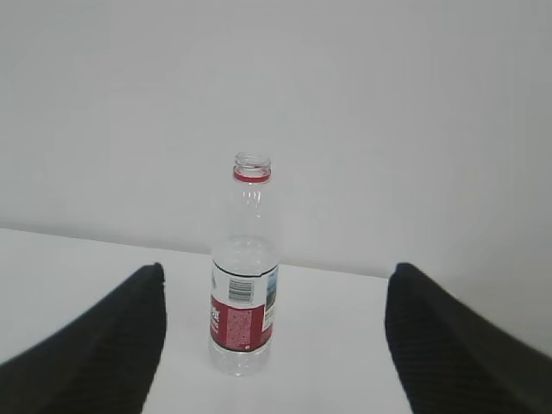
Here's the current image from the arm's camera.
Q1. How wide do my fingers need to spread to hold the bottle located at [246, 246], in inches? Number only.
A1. 2.3

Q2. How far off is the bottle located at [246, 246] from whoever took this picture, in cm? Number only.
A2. 36.5

